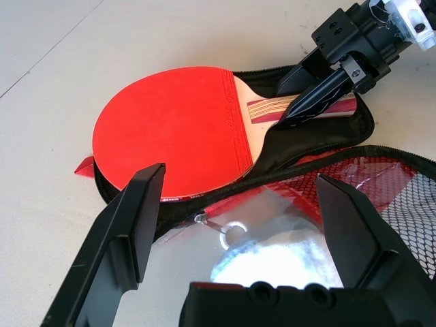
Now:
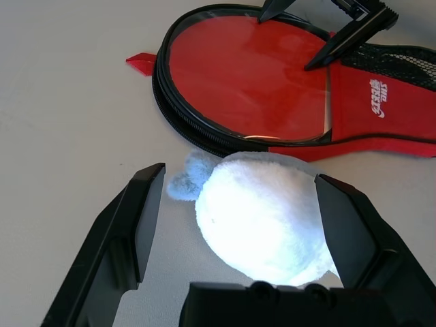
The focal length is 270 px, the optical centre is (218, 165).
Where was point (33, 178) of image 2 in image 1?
hidden
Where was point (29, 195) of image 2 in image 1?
hidden
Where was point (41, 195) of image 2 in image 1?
hidden
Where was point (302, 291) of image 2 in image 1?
on the gripper
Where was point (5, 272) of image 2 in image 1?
out of view
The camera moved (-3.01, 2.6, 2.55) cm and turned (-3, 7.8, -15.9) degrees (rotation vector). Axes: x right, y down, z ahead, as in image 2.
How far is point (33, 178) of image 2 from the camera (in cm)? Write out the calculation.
Match in image 1: hidden, so can't triangulate
Depth ≈ 19.5 cm
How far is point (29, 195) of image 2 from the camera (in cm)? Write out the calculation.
Match in image 1: hidden, so can't triangulate
Depth ≈ 19.0 cm
